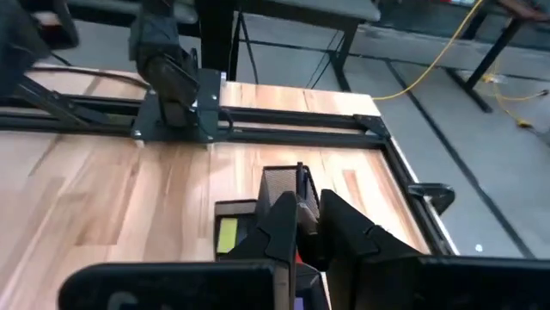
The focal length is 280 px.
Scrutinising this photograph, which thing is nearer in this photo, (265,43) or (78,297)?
(78,297)

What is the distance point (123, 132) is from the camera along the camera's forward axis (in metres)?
0.423

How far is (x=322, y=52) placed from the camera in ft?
8.807

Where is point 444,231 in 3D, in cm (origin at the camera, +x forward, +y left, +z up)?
(39.8, -23.7, -11.0)

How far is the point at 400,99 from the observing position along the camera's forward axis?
2.390 m

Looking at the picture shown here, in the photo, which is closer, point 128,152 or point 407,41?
point 128,152

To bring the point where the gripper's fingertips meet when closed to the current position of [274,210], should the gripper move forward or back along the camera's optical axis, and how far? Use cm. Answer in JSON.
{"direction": "back", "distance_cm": 2.3}

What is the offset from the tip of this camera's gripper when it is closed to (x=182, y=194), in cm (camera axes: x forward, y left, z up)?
(27.0, 14.4, -3.5)

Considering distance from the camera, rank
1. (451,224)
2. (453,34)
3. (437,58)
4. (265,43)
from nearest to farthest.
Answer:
(451,224) < (265,43) < (437,58) < (453,34)

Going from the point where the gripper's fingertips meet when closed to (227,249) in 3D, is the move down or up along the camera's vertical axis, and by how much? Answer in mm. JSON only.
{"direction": "down", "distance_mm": 92}

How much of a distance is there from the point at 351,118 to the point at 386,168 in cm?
12.0

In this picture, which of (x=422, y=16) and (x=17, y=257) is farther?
(x=422, y=16)

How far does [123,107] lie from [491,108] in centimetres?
313.7

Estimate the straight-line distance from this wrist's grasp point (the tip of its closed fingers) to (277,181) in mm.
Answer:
194

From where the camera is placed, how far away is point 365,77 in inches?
99.53

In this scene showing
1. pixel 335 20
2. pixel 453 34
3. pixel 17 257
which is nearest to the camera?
pixel 17 257

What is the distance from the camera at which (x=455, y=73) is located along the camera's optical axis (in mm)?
3005

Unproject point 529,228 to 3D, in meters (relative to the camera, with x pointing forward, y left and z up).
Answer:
(1.620, -1.469, -0.433)

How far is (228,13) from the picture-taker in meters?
0.601

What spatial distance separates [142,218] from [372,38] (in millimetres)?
3393

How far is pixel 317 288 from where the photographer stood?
304 millimetres

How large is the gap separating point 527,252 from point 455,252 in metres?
1.624

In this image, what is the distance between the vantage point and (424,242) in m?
0.395

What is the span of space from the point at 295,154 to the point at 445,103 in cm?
254.1

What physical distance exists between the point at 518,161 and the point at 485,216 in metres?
0.803

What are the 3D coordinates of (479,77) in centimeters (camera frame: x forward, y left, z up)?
(273.2, -197.4, 76.5)

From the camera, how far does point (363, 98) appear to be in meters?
0.641
